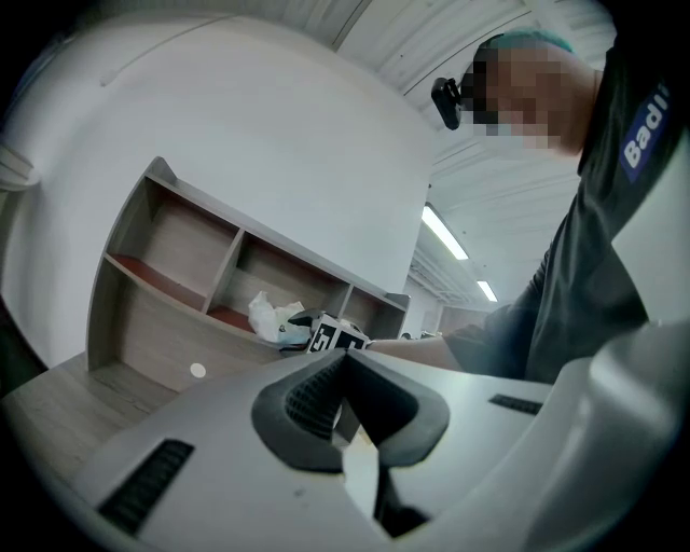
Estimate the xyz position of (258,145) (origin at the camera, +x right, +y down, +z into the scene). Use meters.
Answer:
(-0.309, -0.455, 0.446)

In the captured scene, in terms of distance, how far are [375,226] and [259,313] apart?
0.550 metres

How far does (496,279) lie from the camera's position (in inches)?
111.17

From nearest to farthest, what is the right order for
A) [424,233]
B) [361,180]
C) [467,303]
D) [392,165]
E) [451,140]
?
[361,180]
[392,165]
[451,140]
[424,233]
[467,303]

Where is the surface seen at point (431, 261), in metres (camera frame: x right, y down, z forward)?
(1.883, -0.260, 3.307)

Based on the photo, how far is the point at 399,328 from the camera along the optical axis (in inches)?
21.48

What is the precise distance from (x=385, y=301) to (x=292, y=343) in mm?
317

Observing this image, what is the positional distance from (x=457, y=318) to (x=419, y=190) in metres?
4.742

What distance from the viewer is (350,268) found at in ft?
2.002

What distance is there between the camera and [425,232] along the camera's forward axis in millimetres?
2566

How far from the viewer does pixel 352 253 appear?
2.018 ft

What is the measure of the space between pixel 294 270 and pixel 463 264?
10.889 feet

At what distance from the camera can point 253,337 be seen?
328mm

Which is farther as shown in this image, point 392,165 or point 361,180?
point 392,165

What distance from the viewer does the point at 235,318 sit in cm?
36.2

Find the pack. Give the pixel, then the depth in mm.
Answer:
[274, 318], 338 mm

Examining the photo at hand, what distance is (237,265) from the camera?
42.3 centimetres

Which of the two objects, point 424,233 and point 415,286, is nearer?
point 424,233
